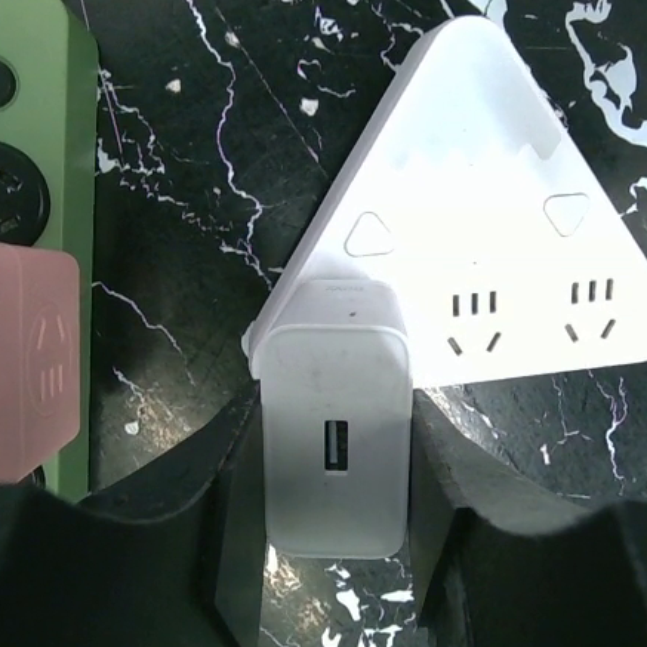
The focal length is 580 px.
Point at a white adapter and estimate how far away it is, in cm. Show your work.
Location: (333, 359)
Edge pixels: (264, 418), (410, 418)
Span in the image = 410 − 264 = 146 px
Actual span ≈ 3.1 cm
Distance from the camera = focal length × actual span ÷ span in the image = 580 × 3.1 ÷ 146 = 12.3 cm
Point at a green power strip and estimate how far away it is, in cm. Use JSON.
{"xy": [3, 64], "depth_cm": 17.2}
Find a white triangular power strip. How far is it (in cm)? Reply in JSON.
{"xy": [464, 203], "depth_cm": 18.4}
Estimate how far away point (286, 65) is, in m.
0.211
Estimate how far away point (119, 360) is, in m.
0.212
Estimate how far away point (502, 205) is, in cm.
18.6
